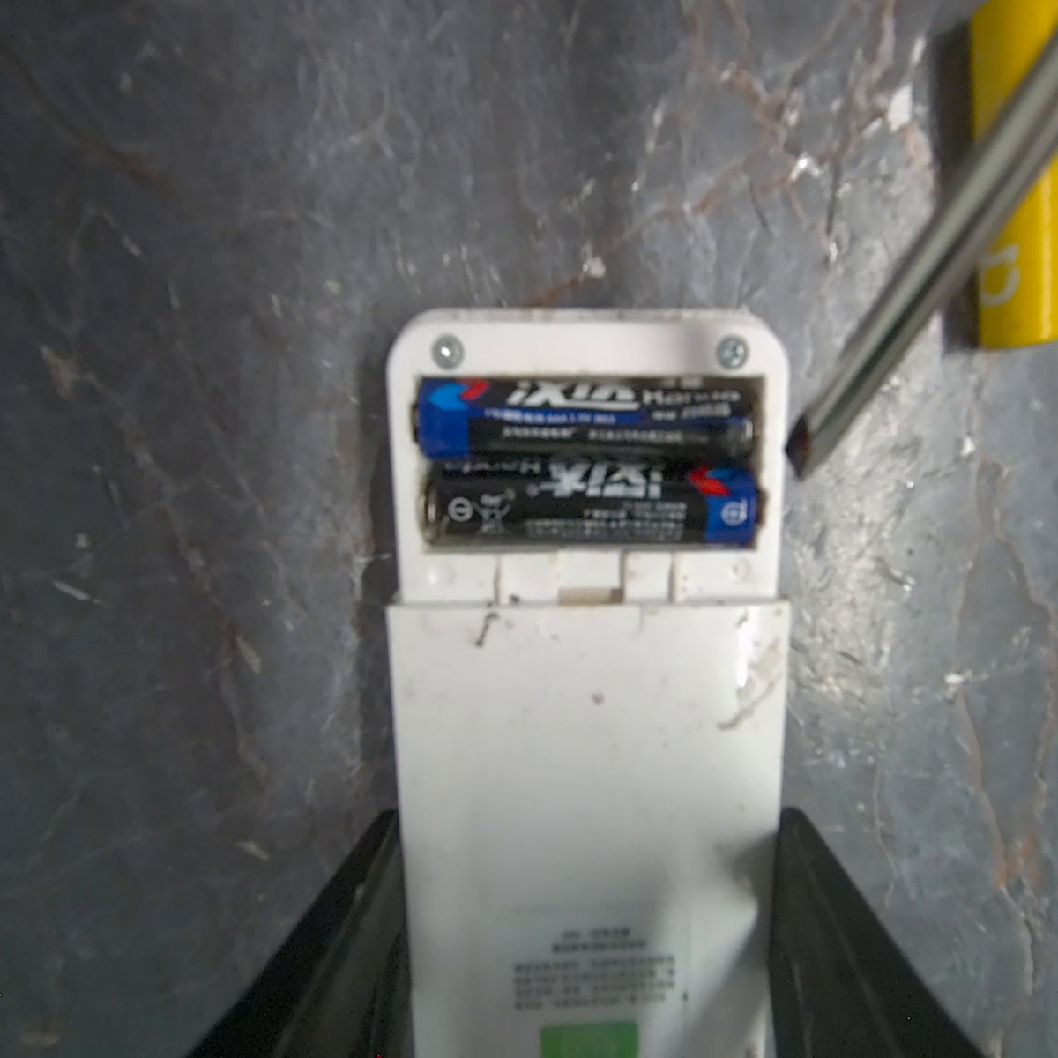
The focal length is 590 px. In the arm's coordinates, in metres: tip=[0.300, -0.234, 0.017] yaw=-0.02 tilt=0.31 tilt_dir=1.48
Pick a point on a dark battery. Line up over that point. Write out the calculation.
Dark battery: pixel (510, 497)
Where the gripper would land: (584, 853)
Offset right in the image ≈ -0.009 m
Offset up in the image ≈ 0.055 m
Image right, in the arm's axes = (cos(yaw), sin(yaw)) = (cos(-0.02), sin(-0.02)) = (1.000, -0.020)
Image up, in the arm's axes = (-sin(yaw), cos(yaw)) = (0.020, 1.000)
Move = offset right * image right + offset up * image up = -0.009 * (1.000, -0.020) + 0.055 * (0.020, 1.000) = (-0.008, 0.055) m
New position = tip + move = (0.300, -0.234) + (-0.008, 0.055) = (0.292, -0.179) m
Length of the move = sqrt((-0.008)^2 + 0.055^2) = 0.056 m
Lined up to begin with (within 0.02 m)? 0.056 >= 0.02, so no
